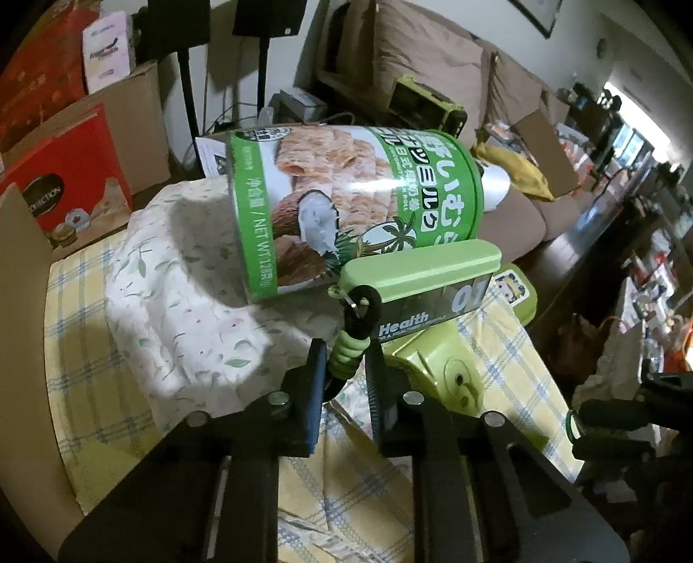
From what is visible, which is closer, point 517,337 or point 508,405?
point 508,405

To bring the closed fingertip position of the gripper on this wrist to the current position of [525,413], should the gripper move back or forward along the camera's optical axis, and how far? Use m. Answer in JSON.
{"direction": "forward", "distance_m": 0.020}

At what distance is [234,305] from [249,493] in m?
0.11

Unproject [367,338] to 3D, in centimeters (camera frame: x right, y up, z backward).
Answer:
(1.0, -2.6, -11.4)

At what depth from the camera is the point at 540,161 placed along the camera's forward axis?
0.76 meters

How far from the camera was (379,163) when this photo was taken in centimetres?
11.9

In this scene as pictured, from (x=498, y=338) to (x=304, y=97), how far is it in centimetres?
83.6

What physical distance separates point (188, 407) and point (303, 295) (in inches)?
3.95

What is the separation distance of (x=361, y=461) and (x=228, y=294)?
0.12 metres

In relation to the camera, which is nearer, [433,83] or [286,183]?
[286,183]

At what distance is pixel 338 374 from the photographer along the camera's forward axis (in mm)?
116

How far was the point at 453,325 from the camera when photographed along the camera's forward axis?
6.24 inches

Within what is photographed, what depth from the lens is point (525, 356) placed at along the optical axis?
0.18 meters

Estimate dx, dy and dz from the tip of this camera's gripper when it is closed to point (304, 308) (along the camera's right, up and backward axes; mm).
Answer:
(-25, 16, -34)

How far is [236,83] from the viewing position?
0.67 metres

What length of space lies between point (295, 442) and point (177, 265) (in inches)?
4.91

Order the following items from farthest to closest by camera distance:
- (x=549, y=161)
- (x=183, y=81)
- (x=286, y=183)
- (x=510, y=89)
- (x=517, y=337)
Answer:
(x=510, y=89) → (x=549, y=161) → (x=183, y=81) → (x=517, y=337) → (x=286, y=183)

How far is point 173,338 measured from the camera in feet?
0.39

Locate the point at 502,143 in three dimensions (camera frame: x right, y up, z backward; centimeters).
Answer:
(57.4, 49.3, -75.9)

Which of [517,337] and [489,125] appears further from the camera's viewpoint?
[489,125]

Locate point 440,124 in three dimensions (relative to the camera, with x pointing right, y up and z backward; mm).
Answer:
(163, 265, -381)

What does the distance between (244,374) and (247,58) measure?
0.96 m

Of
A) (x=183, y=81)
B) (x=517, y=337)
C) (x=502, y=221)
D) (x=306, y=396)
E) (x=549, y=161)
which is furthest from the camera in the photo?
(x=549, y=161)

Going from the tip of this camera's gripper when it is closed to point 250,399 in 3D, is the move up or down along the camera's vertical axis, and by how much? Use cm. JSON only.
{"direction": "down", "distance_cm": 2.1}

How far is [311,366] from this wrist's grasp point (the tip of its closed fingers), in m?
0.04

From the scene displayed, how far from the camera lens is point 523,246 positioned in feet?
2.23

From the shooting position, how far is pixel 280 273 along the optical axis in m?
0.12
